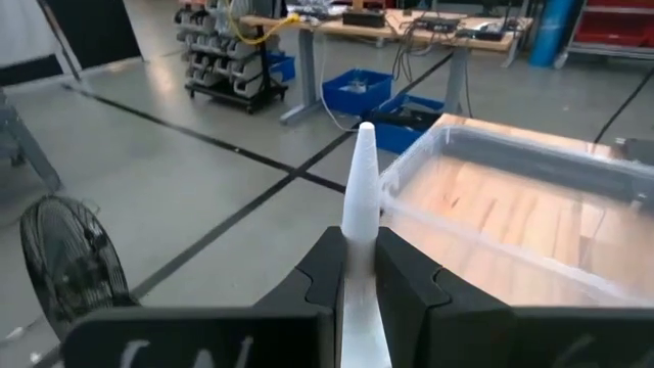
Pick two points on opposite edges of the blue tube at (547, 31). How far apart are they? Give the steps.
Real size ~ 26.5 cm
Edge pixels: (538, 28), (562, 36)
Apparent size = sqrt((562 - 538)**2 + (36 - 28)**2) = 25 px
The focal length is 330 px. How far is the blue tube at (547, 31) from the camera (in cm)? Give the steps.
Depth = focal length * real size / apparent size = 330 * 26.5 / 25 = 349.8 cm
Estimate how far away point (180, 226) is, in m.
1.79
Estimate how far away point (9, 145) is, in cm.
202.9
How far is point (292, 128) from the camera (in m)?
2.70
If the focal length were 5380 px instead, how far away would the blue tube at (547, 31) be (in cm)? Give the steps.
Depth = focal length * real size / apparent size = 5380 * 26.5 / 25 = 5702.8 cm
